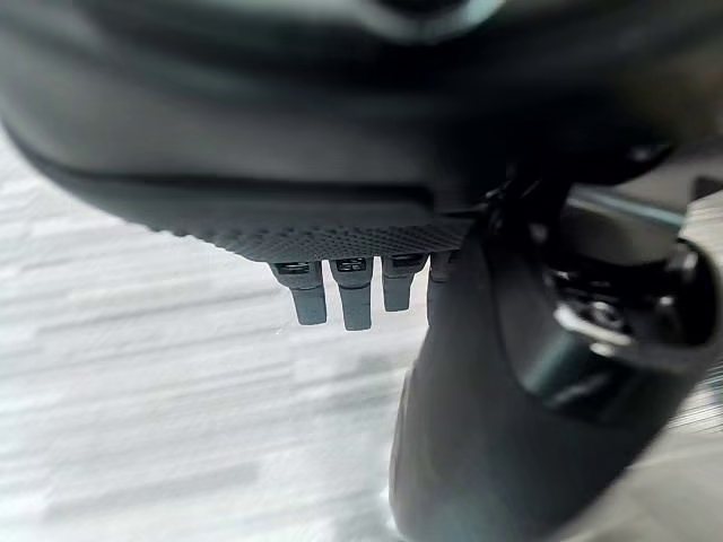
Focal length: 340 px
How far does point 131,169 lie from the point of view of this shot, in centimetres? 6.2
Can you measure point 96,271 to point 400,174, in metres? 0.674
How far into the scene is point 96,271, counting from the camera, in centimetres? 55.7
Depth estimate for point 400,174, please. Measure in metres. 0.064
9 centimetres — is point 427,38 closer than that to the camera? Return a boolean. True
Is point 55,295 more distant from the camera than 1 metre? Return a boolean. False
